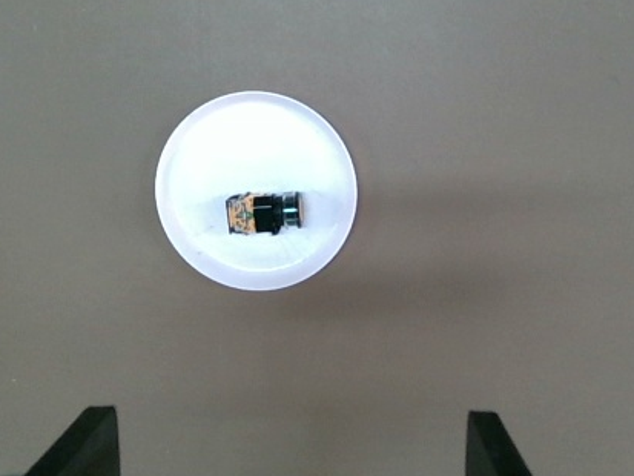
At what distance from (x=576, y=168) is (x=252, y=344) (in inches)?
14.02

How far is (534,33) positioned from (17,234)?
524 mm

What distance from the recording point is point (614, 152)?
0.541 metres

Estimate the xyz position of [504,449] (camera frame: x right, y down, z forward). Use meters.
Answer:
(0.040, 0.045, 0.127)

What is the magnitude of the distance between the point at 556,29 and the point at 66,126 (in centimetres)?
46.0

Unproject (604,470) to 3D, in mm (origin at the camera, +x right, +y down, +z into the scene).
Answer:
(297, 240, 611)

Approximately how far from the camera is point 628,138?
538mm

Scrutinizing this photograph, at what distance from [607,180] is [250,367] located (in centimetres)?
39.0

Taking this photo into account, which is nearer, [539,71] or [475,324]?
[539,71]

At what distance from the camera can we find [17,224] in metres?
0.583

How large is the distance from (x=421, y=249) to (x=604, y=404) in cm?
24.8

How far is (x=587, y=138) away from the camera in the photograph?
0.540 metres

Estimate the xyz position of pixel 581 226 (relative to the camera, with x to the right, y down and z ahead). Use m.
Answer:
(0.252, -0.011, 0.558)

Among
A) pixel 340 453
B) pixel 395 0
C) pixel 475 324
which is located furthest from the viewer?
pixel 340 453

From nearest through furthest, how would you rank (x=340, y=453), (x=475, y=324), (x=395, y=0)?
(x=395, y=0) < (x=475, y=324) < (x=340, y=453)

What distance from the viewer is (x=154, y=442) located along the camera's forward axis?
62.9cm

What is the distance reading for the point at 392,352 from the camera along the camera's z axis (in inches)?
23.43

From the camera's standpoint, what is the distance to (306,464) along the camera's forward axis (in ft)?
2.055

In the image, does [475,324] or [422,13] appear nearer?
[422,13]

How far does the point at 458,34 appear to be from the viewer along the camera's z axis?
1.720 ft

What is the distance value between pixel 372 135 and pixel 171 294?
249mm

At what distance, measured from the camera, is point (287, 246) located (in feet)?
1.878

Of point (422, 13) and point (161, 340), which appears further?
point (161, 340)
